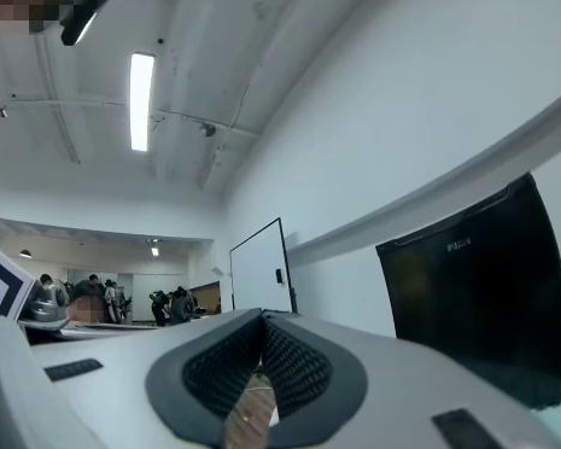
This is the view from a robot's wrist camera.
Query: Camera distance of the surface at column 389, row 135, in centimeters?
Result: 90.6 centimeters.
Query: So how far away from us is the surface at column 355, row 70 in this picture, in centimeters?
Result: 105.2 centimeters.
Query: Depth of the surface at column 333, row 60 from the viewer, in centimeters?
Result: 120.9 centimeters.
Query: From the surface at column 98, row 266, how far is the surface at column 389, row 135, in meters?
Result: 7.507 meters.
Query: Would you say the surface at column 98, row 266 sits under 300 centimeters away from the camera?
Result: No.
